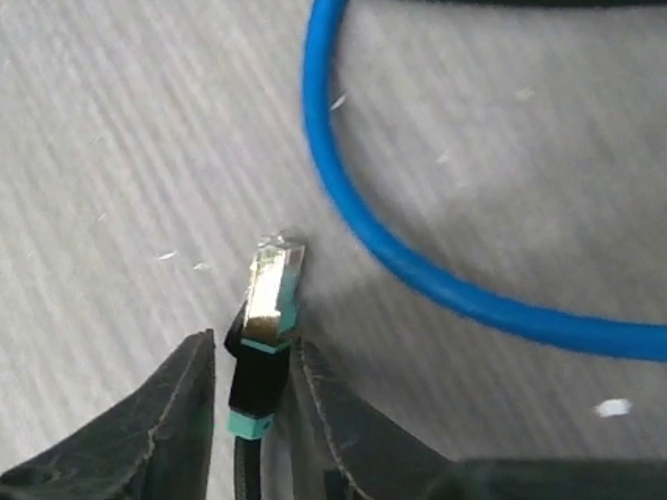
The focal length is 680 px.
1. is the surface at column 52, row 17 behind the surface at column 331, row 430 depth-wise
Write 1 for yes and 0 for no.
1
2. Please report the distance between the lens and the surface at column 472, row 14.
~13.5 cm
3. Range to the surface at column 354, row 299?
~14.7 cm
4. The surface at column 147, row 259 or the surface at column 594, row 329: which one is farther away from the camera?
the surface at column 147, row 259
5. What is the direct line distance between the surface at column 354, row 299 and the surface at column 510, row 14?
~6.4 cm
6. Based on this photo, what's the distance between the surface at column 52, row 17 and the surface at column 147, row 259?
~6.7 cm
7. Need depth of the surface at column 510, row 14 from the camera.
~13.2 cm
